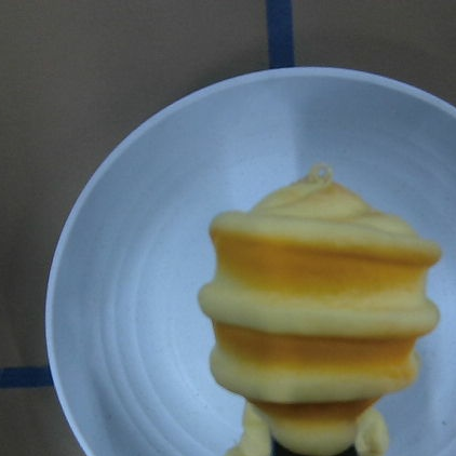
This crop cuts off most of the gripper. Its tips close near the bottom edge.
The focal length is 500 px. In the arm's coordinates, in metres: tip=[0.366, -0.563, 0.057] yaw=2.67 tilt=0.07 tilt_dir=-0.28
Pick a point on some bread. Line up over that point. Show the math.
Bread: at (322, 313)
Where the gripper would land: (307, 440)
Error right in the picture ~ 0.004 m
Error up in the picture ~ 0.049 m
Picture right, in the arm's axes = (cos(yaw), sin(yaw)) = (cos(2.67), sin(2.67)) = (-0.891, 0.454)
Picture up, in the arm's axes = (-sin(yaw), cos(yaw)) = (-0.454, -0.891)
Move = error right * picture right + error up * picture up = 0.004 * (-0.891, 0.454) + 0.049 * (-0.454, -0.891) = (-0.026, -0.042) m
New position = tip + move = (0.366, -0.563) + (-0.026, -0.042) = (0.340, -0.605) m
Distance to move = sqrt((-0.026)**2 + (-0.042)**2) = 0.049 m
Lined up before the move (within 0.02 m)? 0.049 >= 0.02, so no
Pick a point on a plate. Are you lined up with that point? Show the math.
Plate: at (126, 324)
Where the gripper would land: (307, 440)
Error right in the picture ~ -0.076 m
Error up in the picture ~ 0.024 m
Picture right, in the arm's axes = (cos(yaw), sin(yaw)) = (cos(2.67), sin(2.67)) = (-0.891, 0.454)
Picture up, in the arm's axes = (-sin(yaw), cos(yaw)) = (-0.454, -0.891)
Move = error right * picture right + error up * picture up = -0.076 * (-0.891, 0.454) + 0.024 * (-0.454, -0.891) = (0.057, -0.056) m
New position = tip + move = (0.366, -0.563) + (0.057, -0.056) = (0.423, -0.619) m
Distance to move = sqrt(0.057**2 + (-0.056)**2) = 0.080 m
Lined up (within 0.02 m)? 0.080 >= 0.02, so no
